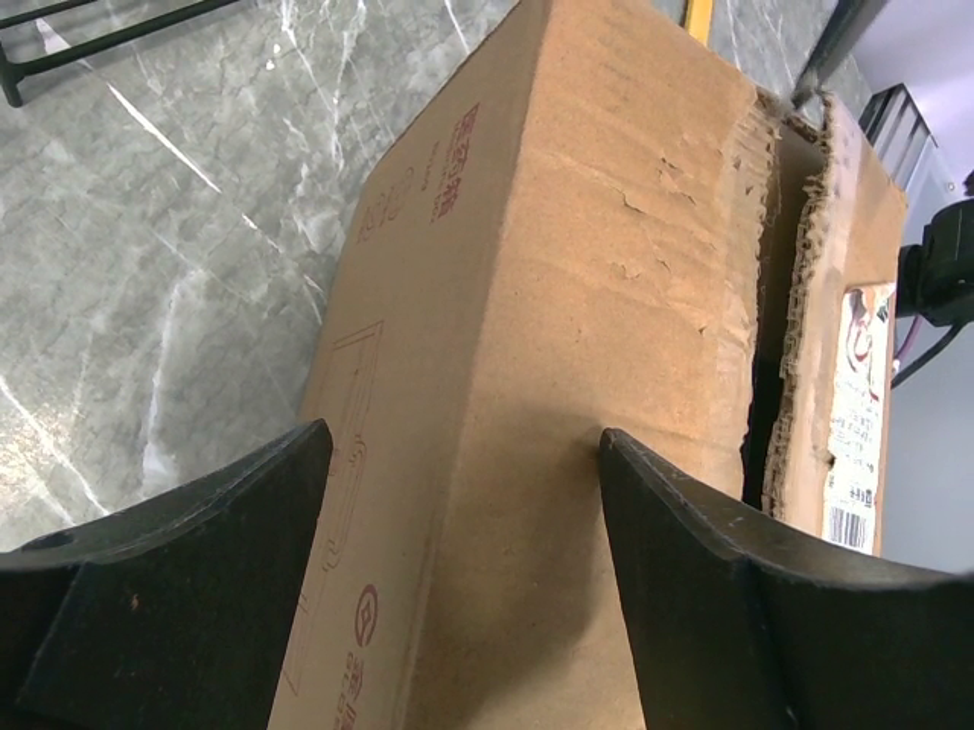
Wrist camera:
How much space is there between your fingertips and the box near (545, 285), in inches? 1.7 inches.
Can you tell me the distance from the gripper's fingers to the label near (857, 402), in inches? 5.9 inches.
